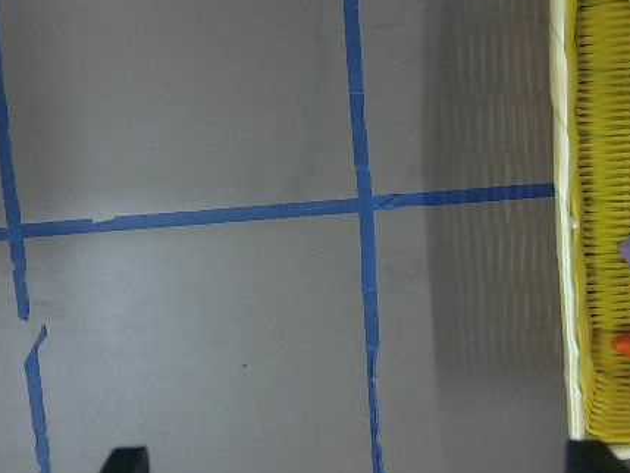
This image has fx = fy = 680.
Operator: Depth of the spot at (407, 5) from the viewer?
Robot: approximately 452 millimetres
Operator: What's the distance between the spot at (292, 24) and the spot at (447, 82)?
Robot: approximately 112 millimetres
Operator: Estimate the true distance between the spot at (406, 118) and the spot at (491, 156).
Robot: approximately 65 millimetres
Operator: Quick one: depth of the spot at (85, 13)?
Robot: approximately 448 millimetres
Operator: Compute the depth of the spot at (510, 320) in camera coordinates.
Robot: approximately 491 millimetres
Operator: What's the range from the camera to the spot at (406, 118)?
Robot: approximately 465 millimetres
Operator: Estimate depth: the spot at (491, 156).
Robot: approximately 470 millimetres
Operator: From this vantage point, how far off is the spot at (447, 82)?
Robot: approximately 461 millimetres
